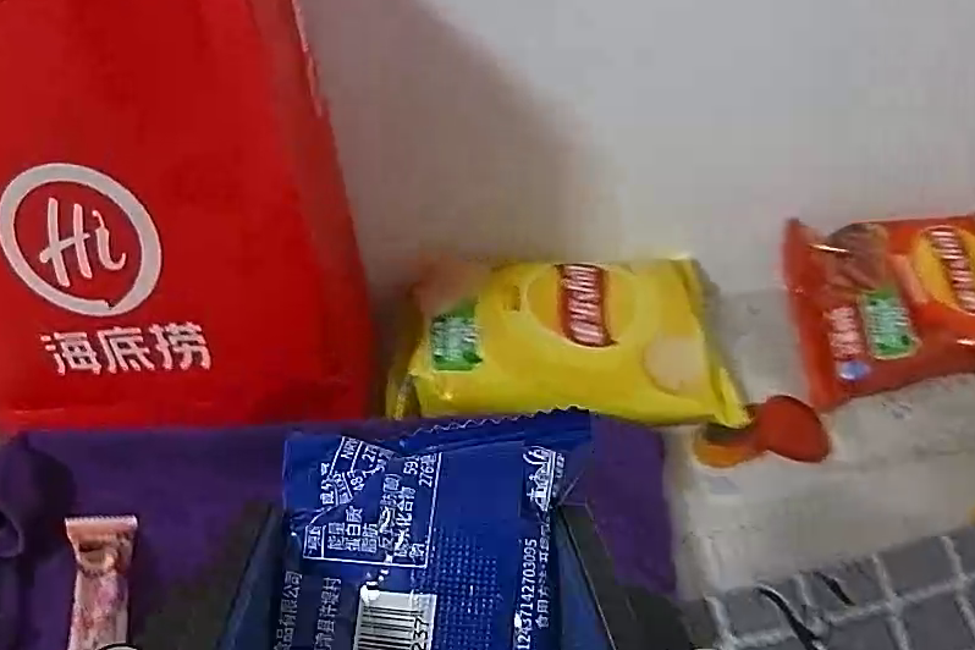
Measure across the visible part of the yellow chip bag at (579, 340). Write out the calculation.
Real size ~ 16.1 cm
Opposite edges: (414, 338), (708, 343)
Size in pixels = sqrt((708 - 414)**2 + (343 - 338)**2) = 294 px
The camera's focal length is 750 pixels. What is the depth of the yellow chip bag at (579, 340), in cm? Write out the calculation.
Distance = focal length * real size / size in pixels = 750 * 16.1 / 294 = 41.1 cm
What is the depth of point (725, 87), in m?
0.383
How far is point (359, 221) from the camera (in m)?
0.437
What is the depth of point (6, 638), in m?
0.313
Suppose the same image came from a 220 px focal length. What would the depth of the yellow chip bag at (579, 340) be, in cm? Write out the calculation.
Distance = focal length * real size / size in pixels = 220 * 16.1 / 294 = 12.0 cm
